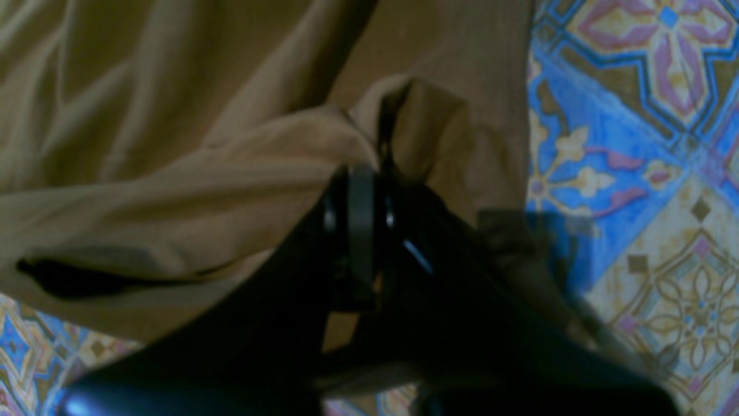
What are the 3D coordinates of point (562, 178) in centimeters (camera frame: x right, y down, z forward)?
(8.2, -1.3, 13.4)

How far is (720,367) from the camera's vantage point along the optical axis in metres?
0.129

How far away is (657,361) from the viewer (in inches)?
5.21

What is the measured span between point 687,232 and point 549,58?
0.302 ft

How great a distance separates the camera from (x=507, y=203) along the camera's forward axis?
0.419 ft

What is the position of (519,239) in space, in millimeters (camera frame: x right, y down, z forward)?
(62, 13, 129)

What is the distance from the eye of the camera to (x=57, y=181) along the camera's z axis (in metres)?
0.158

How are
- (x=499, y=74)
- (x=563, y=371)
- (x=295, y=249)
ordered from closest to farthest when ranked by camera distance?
1. (x=563, y=371)
2. (x=295, y=249)
3. (x=499, y=74)

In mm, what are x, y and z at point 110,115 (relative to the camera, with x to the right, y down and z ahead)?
(-125, -45, 152)

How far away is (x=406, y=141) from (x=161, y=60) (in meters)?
0.119

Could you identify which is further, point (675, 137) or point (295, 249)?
point (675, 137)

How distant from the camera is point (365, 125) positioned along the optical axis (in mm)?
131

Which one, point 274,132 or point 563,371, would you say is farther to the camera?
point 274,132

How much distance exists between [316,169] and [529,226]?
0.093 m

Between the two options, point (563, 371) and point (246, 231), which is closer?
point (563, 371)

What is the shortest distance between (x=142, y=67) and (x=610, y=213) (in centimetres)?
21.8

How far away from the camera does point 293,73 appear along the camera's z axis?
0.449ft

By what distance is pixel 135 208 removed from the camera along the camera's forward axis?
0.150m

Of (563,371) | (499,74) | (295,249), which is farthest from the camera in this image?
(499,74)

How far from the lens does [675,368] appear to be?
13.2 centimetres

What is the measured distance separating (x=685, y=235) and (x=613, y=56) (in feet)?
0.262

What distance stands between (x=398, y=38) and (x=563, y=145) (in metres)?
0.083

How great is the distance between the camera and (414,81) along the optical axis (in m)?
0.127
